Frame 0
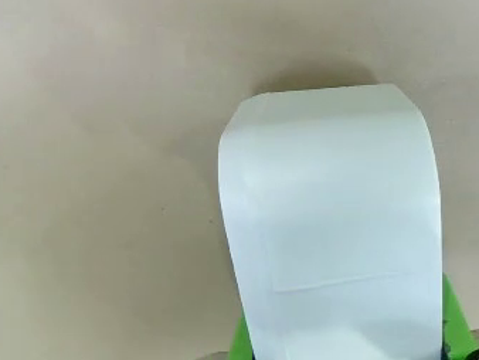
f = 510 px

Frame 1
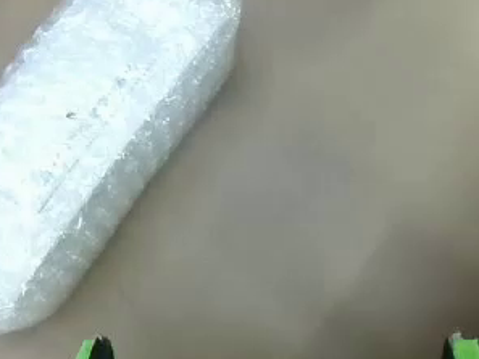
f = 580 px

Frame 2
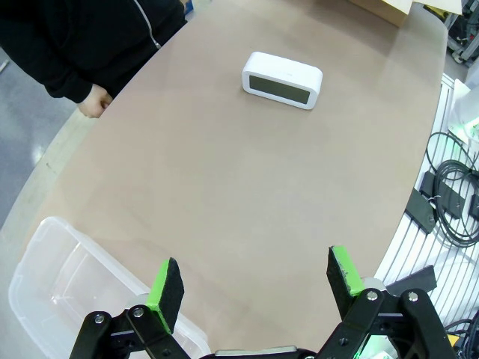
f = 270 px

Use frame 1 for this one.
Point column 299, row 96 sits 11 inches from the camera.
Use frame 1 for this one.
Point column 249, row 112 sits 10 inches from the camera.
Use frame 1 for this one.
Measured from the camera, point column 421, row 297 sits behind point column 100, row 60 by 3 inches.
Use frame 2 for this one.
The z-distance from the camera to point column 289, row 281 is 16 inches.
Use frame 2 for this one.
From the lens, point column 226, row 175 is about 18 inches away.
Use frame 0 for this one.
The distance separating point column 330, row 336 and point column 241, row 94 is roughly 3 inches.
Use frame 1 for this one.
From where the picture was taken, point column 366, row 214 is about 10 inches away.
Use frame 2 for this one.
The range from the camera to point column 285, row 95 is 18 inches.
